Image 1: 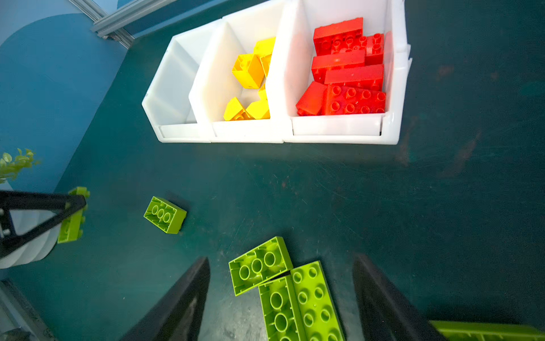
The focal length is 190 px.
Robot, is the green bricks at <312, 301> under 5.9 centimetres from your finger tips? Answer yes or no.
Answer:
no
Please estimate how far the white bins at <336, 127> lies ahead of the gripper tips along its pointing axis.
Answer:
13.0 centimetres
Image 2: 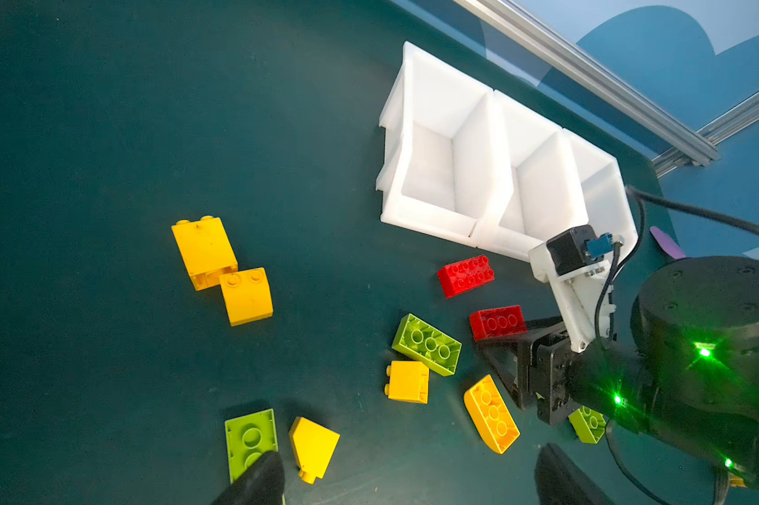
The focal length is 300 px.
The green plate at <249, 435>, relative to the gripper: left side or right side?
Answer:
left
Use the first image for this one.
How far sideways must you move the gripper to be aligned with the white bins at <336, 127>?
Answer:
6.8 centimetres to the right
